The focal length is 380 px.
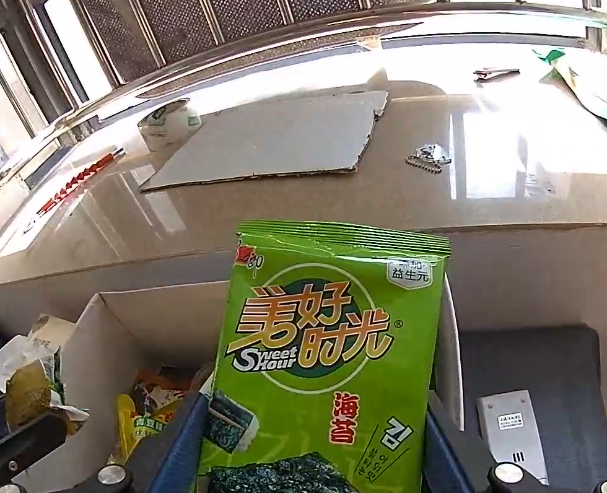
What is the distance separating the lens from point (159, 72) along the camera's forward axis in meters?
0.644

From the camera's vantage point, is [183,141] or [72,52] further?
[72,52]

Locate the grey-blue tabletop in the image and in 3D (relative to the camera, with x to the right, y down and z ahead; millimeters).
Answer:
[549,362], at (214, 93, 268)

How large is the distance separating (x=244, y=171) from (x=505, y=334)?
29.9cm

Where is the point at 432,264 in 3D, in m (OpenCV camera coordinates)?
(0.041, 0.005, 0.117)

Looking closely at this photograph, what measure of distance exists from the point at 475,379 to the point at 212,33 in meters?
0.663

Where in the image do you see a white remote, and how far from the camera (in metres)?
(512, 430), 0.224 metres

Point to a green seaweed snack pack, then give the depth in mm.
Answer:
[314,412], 98 mm

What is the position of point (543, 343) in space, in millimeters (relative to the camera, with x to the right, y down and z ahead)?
(215, 79, 284)

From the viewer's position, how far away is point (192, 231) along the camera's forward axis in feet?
1.105

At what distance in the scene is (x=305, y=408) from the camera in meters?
0.099

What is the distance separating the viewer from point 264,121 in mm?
486

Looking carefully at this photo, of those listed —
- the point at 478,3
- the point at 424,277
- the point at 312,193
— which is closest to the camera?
the point at 424,277

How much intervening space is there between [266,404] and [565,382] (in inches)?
11.12

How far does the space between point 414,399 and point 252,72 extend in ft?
2.483

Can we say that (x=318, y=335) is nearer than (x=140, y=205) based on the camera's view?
Yes

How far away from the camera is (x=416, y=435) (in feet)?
0.296

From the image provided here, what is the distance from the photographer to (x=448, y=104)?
405 mm

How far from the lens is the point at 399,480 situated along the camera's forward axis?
0.086m

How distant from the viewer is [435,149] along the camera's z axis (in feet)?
1.094
